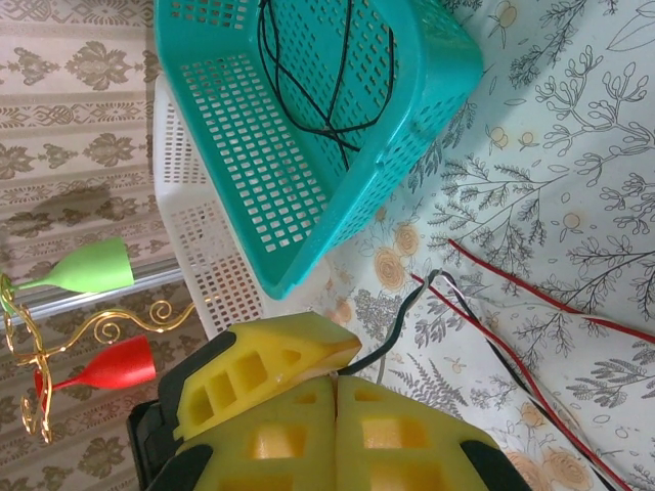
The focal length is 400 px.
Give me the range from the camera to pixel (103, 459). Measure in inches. 27.2
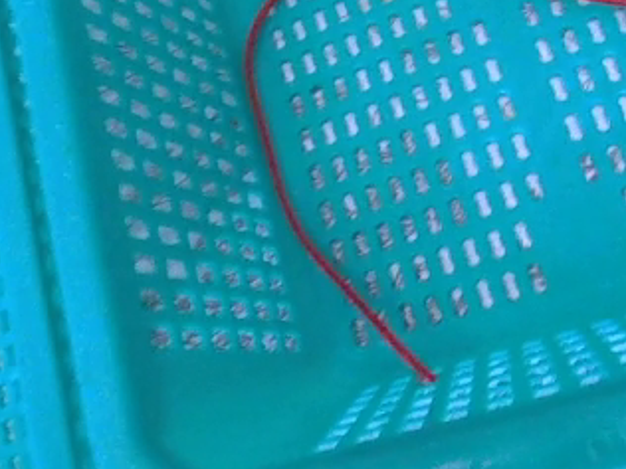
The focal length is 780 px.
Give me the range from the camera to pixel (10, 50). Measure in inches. 8.6
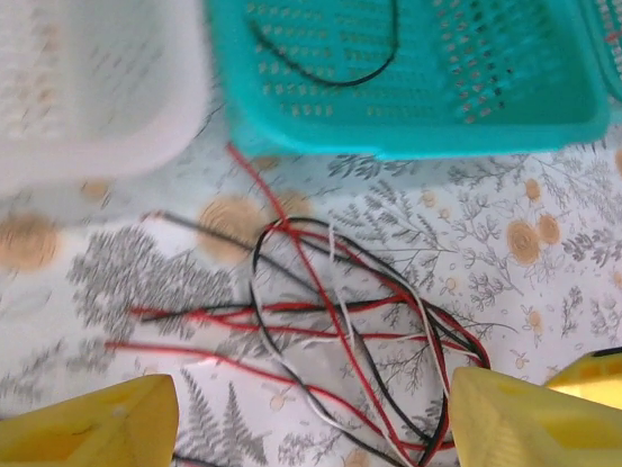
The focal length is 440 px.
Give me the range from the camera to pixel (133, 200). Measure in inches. 9.5
